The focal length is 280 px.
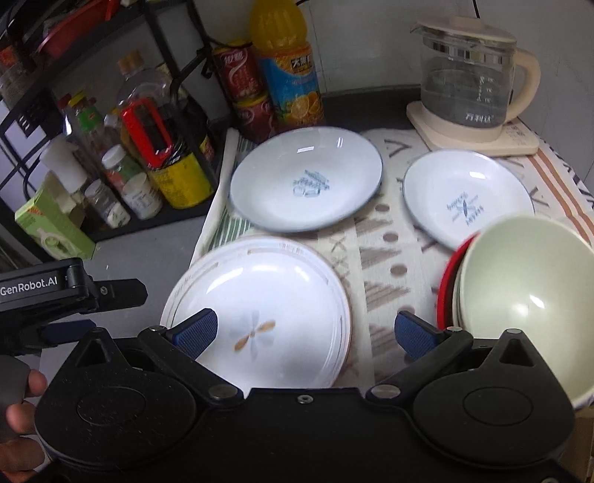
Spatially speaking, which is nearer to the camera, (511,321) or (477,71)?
(511,321)

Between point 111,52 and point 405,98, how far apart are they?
1.785 ft

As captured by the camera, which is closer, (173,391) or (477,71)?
(173,391)

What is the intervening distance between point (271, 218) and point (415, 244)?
0.18 meters

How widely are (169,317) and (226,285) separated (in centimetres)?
7.4

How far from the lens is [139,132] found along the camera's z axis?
0.27 metres

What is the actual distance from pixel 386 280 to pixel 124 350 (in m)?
0.25

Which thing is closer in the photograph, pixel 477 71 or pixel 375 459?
pixel 375 459

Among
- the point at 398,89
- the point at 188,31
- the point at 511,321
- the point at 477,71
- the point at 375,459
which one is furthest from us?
the point at 398,89

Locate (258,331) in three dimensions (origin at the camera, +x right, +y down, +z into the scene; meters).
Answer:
(-0.046, 0.086, 0.265)

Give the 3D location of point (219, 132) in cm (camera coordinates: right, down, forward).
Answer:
(-13.9, -18.2, 40.7)

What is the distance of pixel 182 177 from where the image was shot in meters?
0.33

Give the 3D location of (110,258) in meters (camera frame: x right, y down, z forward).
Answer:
(-0.336, 0.024, 0.391)

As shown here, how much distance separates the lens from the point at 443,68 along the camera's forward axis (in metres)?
0.28

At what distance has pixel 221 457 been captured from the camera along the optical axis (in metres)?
0.04

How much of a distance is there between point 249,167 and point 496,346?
14.60 inches

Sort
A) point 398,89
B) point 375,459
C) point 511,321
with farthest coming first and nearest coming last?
point 398,89, point 511,321, point 375,459

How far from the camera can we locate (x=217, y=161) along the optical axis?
1.170ft

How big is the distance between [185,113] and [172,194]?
4.53 inches

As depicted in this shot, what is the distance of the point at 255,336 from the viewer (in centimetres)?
26.2

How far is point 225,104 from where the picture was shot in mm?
430

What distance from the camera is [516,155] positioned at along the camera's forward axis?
33.9cm

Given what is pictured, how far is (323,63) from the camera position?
406 mm
